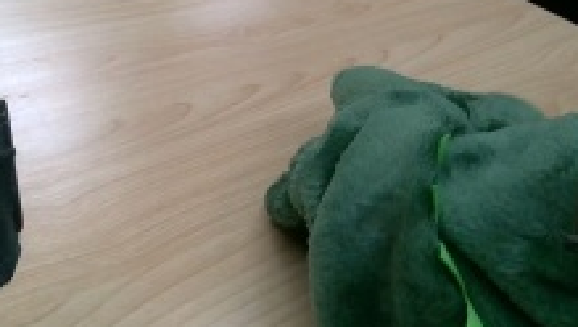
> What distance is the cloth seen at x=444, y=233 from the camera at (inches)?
6.9 inches
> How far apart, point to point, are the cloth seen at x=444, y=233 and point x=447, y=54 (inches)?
11.6 inches
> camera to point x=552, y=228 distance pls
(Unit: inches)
6.6 inches
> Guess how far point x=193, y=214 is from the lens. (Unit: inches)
10.3 inches
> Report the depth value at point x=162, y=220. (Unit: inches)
10.0 inches
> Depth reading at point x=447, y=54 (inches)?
17.4 inches
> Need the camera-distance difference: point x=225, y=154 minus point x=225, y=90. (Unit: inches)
-1.8 inches
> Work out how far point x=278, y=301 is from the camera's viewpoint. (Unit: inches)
9.3 inches
